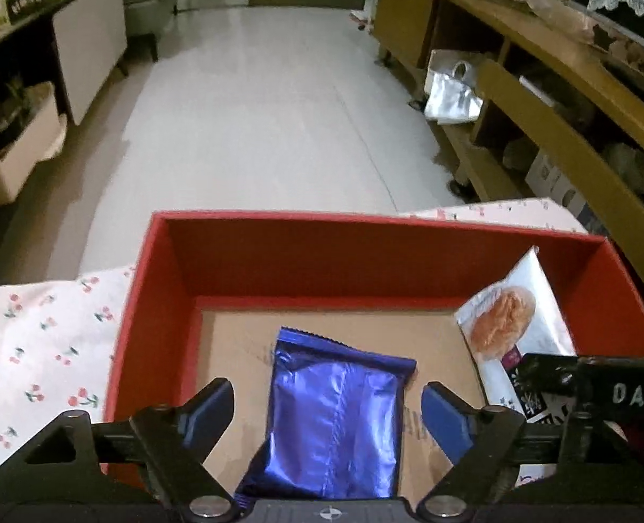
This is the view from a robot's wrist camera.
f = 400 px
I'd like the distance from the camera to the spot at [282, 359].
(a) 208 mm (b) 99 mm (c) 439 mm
(a)
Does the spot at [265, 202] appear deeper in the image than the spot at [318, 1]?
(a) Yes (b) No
(b)
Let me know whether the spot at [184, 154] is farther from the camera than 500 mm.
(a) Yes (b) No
(a)
